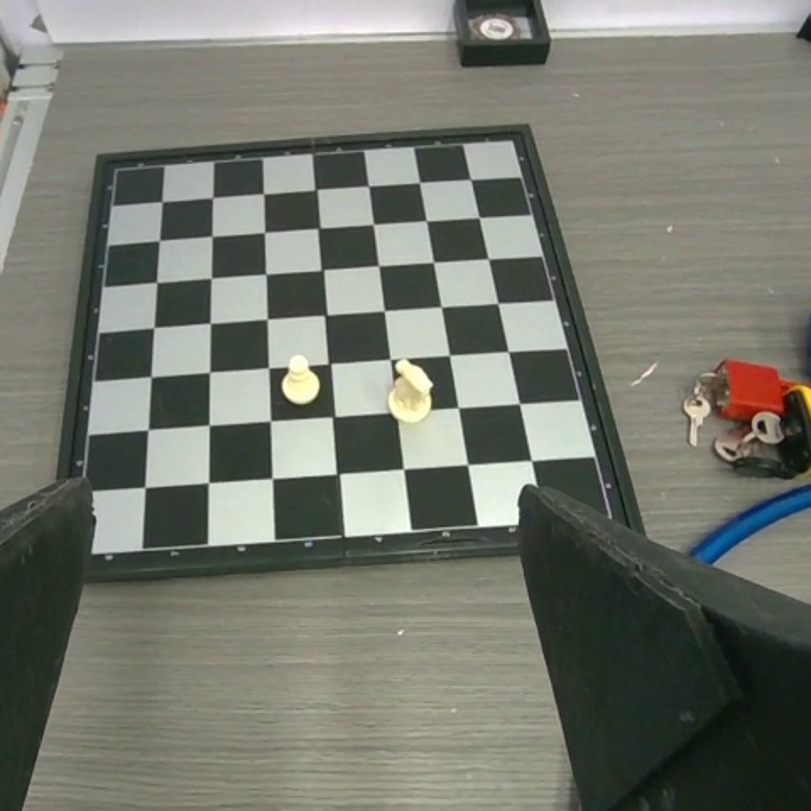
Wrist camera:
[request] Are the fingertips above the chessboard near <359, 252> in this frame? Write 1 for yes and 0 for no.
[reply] 0
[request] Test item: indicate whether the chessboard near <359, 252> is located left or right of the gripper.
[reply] right
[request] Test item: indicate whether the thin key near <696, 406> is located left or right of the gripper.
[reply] right
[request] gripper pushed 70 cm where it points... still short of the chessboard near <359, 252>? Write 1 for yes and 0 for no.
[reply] 0
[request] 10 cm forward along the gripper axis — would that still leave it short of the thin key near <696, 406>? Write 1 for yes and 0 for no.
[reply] 1
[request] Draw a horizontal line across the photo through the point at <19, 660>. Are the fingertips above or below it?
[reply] above
